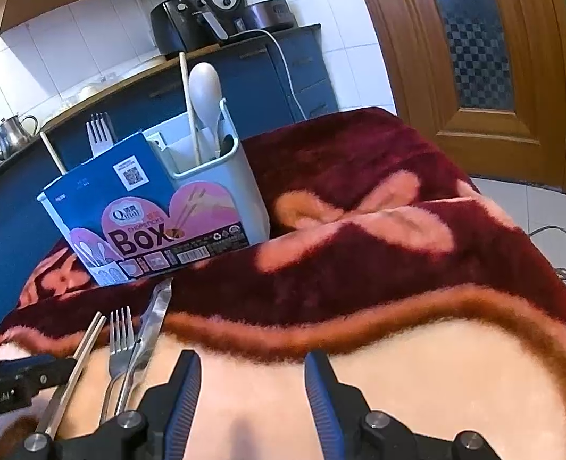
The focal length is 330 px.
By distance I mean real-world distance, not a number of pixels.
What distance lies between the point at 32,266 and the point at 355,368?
2.398 feet

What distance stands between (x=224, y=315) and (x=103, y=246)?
13.8cm

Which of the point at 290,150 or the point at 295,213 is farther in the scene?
the point at 290,150

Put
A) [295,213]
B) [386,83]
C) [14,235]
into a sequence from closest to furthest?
1. [295,213]
2. [14,235]
3. [386,83]

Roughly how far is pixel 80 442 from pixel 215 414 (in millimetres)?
91

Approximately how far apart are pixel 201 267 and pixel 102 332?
9.8 centimetres

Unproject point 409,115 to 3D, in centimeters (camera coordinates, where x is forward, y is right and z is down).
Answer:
(132.8, 57.1, -52.5)

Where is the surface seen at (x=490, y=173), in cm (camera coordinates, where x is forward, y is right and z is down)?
(124.1, 93.0, -28.1)

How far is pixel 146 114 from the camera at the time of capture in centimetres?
77.2

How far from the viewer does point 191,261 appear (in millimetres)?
269

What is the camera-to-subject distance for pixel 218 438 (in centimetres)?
12.9

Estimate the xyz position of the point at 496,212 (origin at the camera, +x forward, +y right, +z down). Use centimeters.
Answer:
(20.3, 15.7, -1.8)

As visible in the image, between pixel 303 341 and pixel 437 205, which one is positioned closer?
pixel 303 341

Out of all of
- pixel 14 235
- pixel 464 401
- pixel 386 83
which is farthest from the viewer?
pixel 386 83

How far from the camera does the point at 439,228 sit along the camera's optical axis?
20.7 cm

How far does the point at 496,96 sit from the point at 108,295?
145.6cm

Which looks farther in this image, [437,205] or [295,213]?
[295,213]

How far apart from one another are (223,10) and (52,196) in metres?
1.454

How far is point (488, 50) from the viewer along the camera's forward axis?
0.959 m

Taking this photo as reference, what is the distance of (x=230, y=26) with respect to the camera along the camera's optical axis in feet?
4.029

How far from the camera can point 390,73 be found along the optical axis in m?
1.261

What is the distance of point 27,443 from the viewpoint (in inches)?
1.95

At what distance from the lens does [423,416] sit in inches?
4.39
